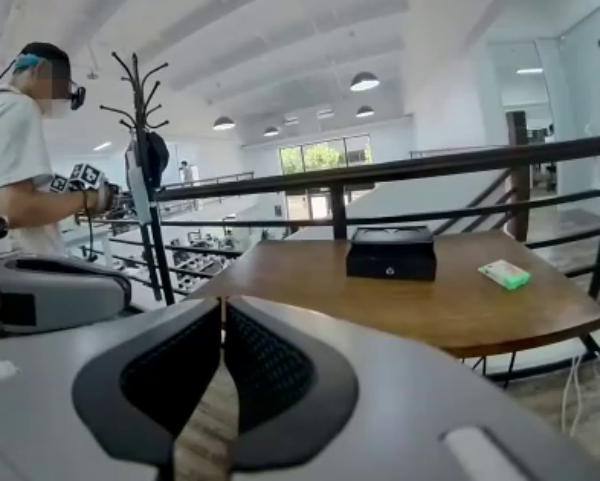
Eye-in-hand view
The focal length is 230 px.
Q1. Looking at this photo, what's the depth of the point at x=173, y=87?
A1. 387 cm.

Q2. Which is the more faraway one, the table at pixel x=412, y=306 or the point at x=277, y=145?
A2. The point at x=277, y=145.

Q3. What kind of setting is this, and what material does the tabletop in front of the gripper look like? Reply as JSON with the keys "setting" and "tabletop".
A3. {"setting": "indoor upper level with a railing overlooking a large open room", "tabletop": "brown wood"}

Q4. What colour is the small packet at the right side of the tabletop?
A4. Mostly bright green

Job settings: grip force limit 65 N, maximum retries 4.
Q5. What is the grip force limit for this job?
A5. 65 N

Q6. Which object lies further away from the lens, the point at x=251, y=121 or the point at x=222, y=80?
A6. The point at x=251, y=121.

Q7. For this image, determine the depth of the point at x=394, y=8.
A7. 274 cm.

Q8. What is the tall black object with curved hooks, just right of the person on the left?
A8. It is a coat rack.

